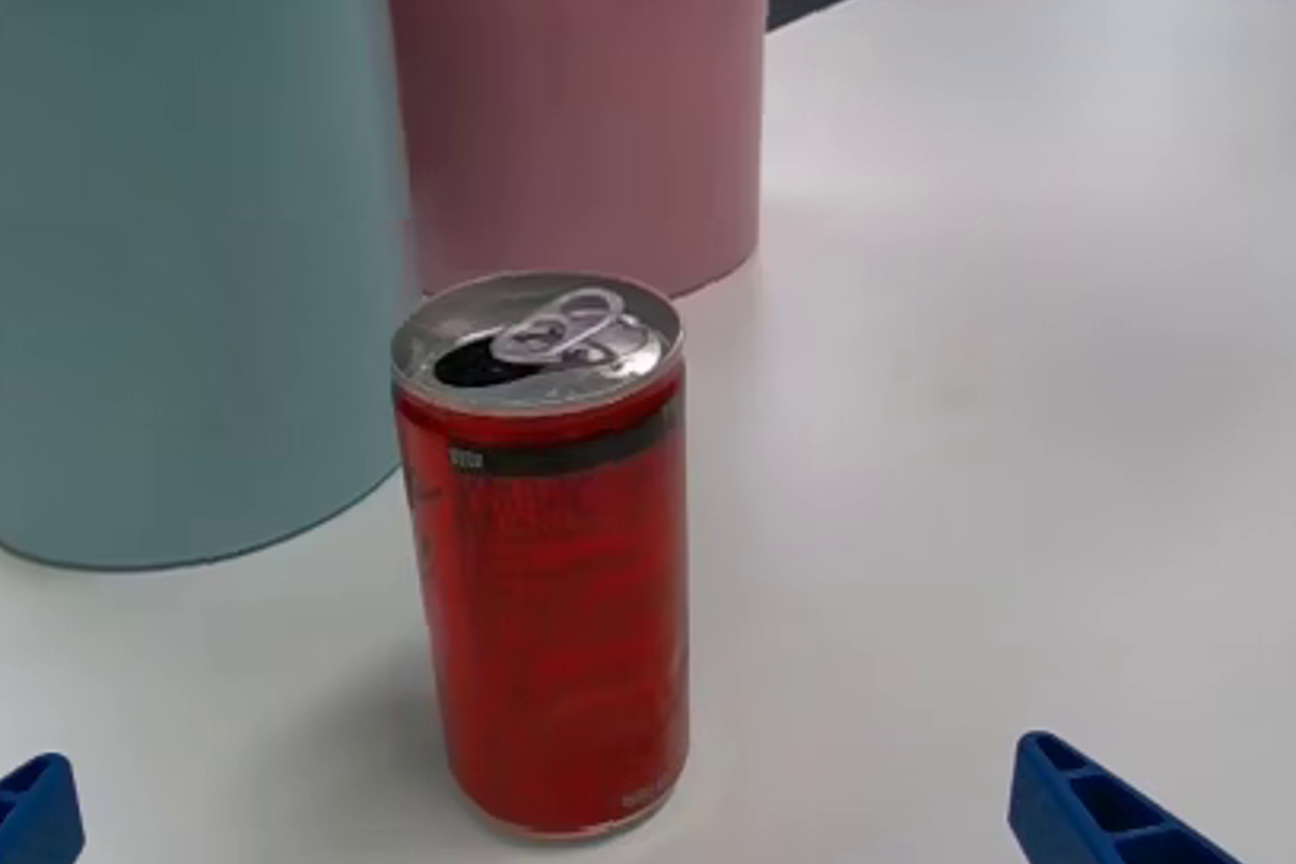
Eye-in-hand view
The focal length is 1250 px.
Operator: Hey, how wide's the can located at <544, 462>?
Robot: Around 4.8 centimeters, I'd say.
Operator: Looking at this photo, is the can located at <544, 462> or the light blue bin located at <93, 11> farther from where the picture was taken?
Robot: That's the light blue bin.
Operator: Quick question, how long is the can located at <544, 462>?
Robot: Estimated 11.1 centimeters.
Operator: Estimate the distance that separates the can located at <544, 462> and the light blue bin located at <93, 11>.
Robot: About 14.9 centimeters, straight-line.
